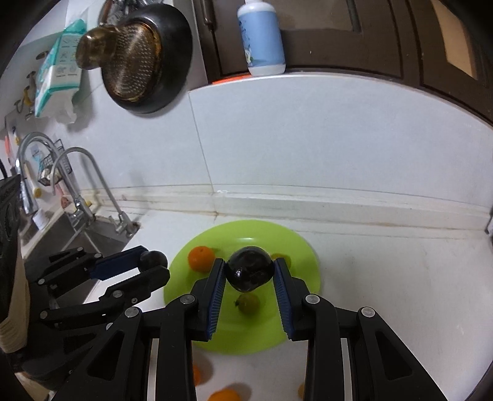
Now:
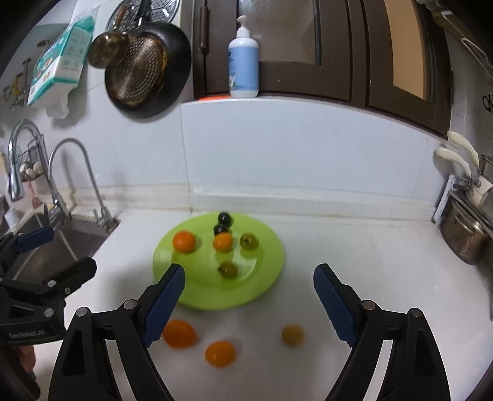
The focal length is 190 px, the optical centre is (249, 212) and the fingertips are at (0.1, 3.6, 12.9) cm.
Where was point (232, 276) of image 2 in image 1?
[252, 311]
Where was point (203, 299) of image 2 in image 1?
[218, 338]
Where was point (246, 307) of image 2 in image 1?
[268, 352]
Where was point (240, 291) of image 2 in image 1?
[262, 331]
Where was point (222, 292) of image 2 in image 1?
[241, 331]
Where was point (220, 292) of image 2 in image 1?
[238, 330]
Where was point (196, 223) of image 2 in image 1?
[218, 234]
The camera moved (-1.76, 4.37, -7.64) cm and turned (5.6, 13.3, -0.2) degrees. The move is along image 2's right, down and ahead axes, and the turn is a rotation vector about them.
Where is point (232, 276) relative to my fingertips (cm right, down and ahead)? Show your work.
Match in image 1: (252, 311)
Lens distortion: too large to triangulate
Depth ≈ 26.1 cm
Right of the camera ≈ -2.4 cm
Down from the camera ≈ 9.2 cm
From the fingertips = (right, down, depth) - fingertips = (-2.4, 9.2, 26.1) - (0.1, 3.6, 12.9) = (-2.5, 5.6, 13.2) cm
Between the fingers? no
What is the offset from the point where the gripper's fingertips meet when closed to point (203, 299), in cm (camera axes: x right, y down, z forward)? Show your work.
Match in image 1: (218, 338)
Lens distortion: too large to triangulate
Depth ≈ 22.8 cm
Right of the camera ≈ -6.1 cm
Down from the camera ≈ 11.7 cm
From the fingertips = (right, down, depth) - fingertips = (-6.1, 11.7, 22.8) - (0.1, 3.6, 12.9) = (-6.2, 8.1, 9.9) cm
Between the fingers? no
